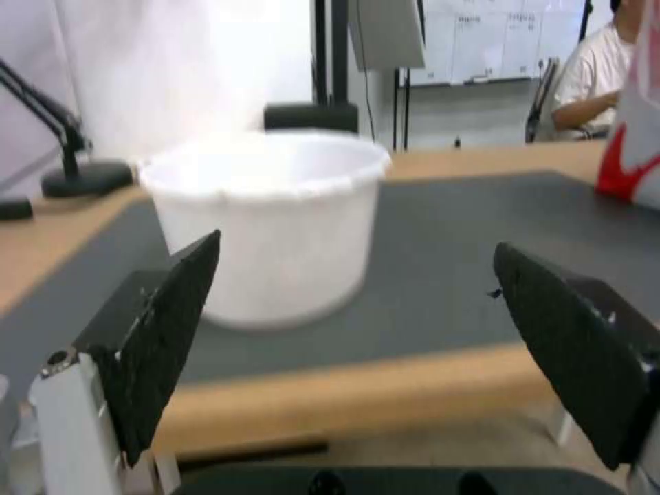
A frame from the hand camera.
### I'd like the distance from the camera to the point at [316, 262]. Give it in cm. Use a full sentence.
The point at [316, 262] appears at a camera distance of 28.6 cm.

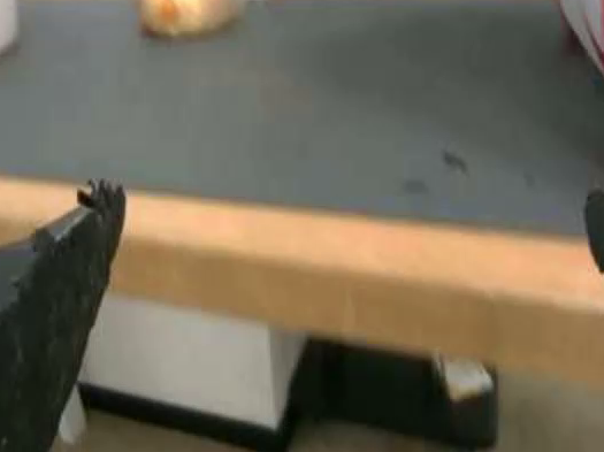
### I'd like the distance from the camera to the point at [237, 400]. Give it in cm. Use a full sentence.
The point at [237, 400] appears at a camera distance of 119.4 cm.

